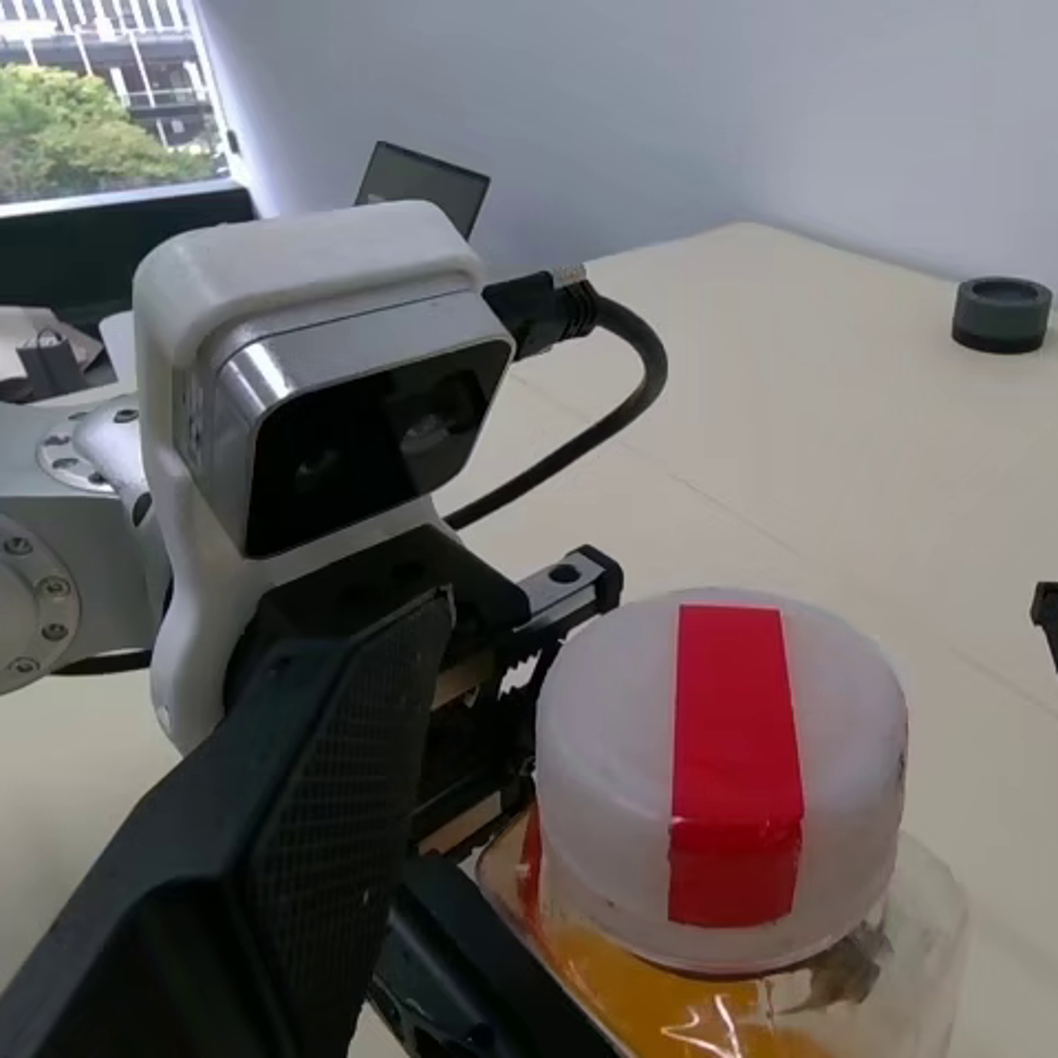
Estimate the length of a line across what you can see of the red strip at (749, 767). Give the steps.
Actual size ≈ 1.2 cm
Opposite edges: (675, 765), (799, 769)
Size in the image = √((799 − 675)² + (769 − 765)²) = 124 px
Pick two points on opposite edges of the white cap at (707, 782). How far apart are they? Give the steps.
Actual size ≈ 3.8 cm
Opposite edges: (538, 782), (902, 782)
Size in the image = 902 − 538 = 364 px
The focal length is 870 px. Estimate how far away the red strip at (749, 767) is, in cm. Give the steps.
Distance from the camera = focal length × actual size / size in the image = 870 × 1.2 / 124 = 8.4 cm
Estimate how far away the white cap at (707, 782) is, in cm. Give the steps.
Distance from the camera = focal length × actual size / size in the image = 870 × 3.8 / 364 = 9.1 cm
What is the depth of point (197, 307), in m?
0.11
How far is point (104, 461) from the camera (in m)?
0.18
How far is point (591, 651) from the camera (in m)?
0.10
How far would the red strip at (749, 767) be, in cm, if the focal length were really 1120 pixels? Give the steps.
Distance from the camera = focal length × actual size / size in the image = 1120 × 1.2 / 124 = 10.8 cm
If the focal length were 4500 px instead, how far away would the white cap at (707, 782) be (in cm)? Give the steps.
Distance from the camera = focal length × actual size / size in the image = 4500 × 3.8 / 364 = 47.0 cm
